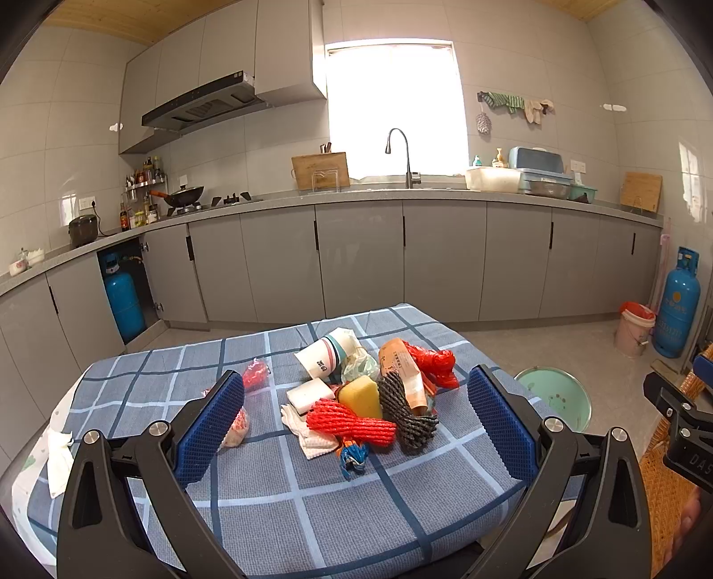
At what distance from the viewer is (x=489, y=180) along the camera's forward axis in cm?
117.5

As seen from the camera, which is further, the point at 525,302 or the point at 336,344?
the point at 525,302

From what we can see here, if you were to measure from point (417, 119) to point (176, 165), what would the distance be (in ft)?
6.473

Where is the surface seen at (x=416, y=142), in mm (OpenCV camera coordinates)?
(426, -1009, 1624)

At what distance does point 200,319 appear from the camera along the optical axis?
165.1 centimetres

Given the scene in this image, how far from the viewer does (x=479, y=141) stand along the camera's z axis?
61.02 inches

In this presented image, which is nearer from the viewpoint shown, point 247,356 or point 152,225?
point 247,356

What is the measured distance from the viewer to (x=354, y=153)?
1.701 metres

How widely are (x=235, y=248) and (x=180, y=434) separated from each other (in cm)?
153.1

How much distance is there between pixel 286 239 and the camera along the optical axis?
54.80 inches

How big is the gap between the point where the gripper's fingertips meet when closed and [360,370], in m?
0.322

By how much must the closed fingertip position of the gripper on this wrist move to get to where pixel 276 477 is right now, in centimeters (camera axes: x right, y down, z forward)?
(-9.4, 19.3, 14.5)

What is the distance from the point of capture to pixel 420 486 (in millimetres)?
254

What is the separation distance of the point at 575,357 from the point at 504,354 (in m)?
0.446

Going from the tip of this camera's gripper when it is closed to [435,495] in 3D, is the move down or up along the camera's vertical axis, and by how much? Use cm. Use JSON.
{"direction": "down", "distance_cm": 19.5}

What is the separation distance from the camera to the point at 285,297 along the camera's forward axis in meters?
1.517

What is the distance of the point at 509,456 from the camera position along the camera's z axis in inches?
2.74

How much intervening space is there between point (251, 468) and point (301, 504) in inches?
3.42

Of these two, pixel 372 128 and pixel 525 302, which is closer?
pixel 525 302

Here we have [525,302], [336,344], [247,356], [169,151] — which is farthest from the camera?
[169,151]

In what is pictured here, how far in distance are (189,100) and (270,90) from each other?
54.6 centimetres

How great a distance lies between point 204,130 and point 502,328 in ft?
8.517

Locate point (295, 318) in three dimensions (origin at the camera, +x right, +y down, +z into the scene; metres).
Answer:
(-0.333, 0.151, 1.560)

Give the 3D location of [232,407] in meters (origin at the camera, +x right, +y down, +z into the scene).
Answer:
(-0.050, 0.047, 0.099)

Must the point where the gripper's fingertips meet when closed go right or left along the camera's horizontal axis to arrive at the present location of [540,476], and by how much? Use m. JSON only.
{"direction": "right", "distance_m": 0.048}

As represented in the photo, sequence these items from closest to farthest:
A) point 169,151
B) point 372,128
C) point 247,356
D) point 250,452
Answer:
point 250,452 → point 247,356 → point 372,128 → point 169,151

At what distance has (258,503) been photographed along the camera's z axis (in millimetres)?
236
